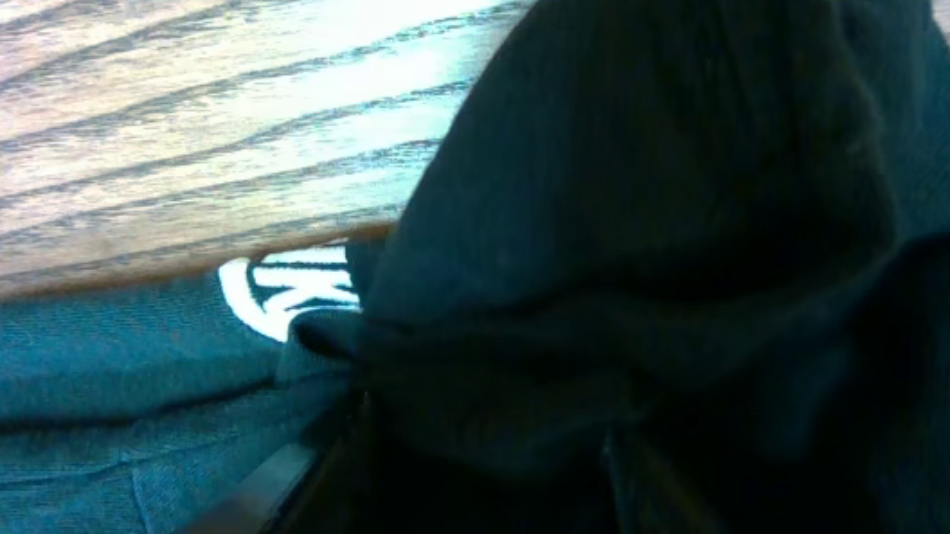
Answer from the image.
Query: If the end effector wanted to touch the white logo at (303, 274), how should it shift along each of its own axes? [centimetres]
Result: 3 to the left, 2 up, 2 forward
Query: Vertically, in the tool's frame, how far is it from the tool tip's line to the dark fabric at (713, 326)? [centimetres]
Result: 2 up
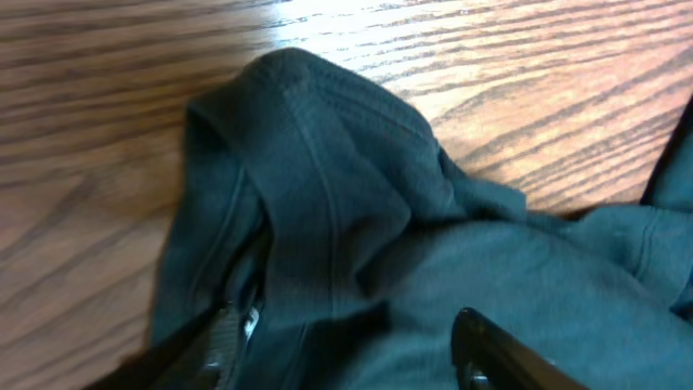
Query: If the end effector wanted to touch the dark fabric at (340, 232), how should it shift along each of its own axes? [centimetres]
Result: 0 to the left, 1 up, 3 forward
